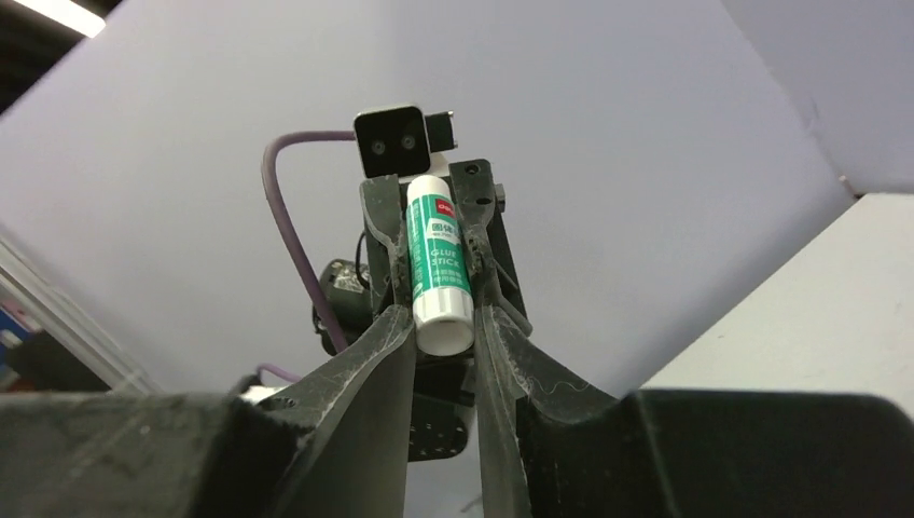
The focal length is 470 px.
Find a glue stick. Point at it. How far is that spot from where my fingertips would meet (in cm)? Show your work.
Where the fingertips would meet: at (444, 315), depth ~ 14.9 cm
Glue stick: at (442, 299), depth ~ 14.3 cm
Ahead = object depth - fingertip depth = 14.3 - 14.9 = -0.6 cm
Right of the fingertips ~ 0.0 cm
Down from the fingertips ~ -0.6 cm
Straight-line distance = sqrt(ahead**2 + right**2 + down**2) = sqrt((-0.6)**2 + 0.0**2 + (-0.6)**2) = 0.8 cm
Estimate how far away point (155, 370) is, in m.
0.708
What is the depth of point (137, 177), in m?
0.660
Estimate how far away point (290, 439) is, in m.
0.044
